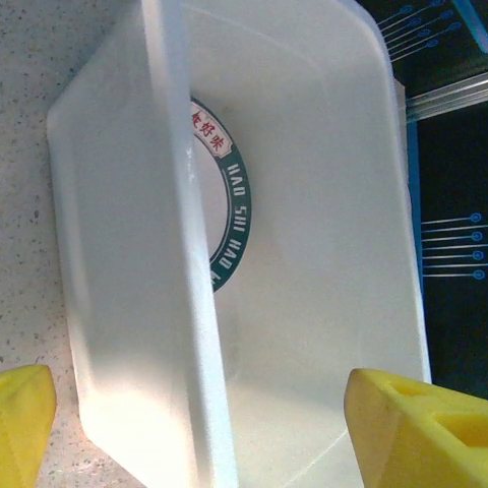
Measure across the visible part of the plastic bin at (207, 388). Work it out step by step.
Physical size ≈ 26.2 cm
Opposite edges: (62, 264), (410, 225)
Size in pixels = √((410 - 62)² + (264 - 225)²) = 350 px
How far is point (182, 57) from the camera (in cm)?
16.1
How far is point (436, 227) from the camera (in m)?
0.801
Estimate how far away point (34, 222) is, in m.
0.293
